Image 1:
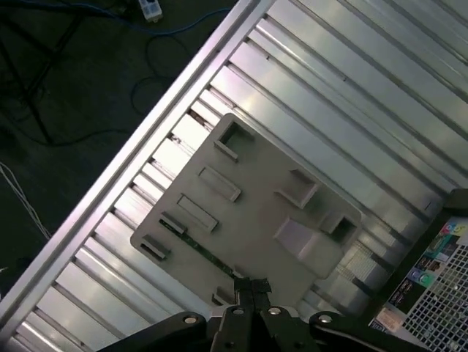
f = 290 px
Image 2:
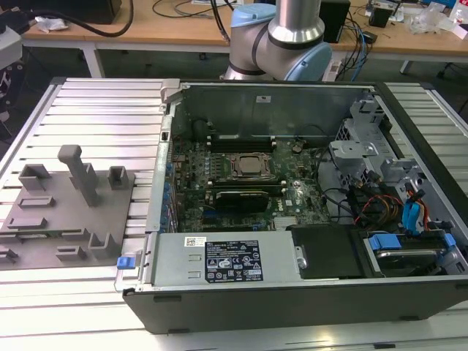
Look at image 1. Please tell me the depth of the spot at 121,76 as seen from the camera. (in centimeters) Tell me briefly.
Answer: It's about 118.6 cm away.
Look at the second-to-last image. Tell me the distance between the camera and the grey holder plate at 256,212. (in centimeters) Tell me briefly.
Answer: About 36.1 cm from the camera.
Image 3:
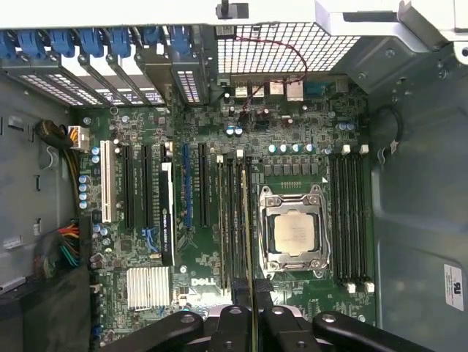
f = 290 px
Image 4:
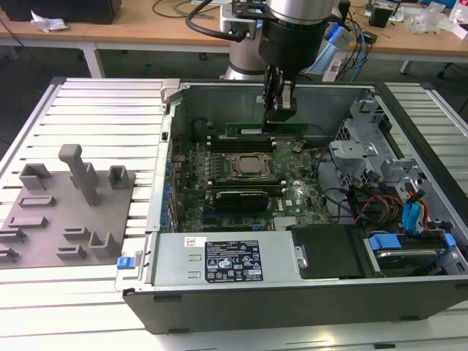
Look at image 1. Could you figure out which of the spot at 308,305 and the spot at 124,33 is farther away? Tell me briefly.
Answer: The spot at 124,33, I'd say.
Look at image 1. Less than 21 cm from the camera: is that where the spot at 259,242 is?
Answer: No.
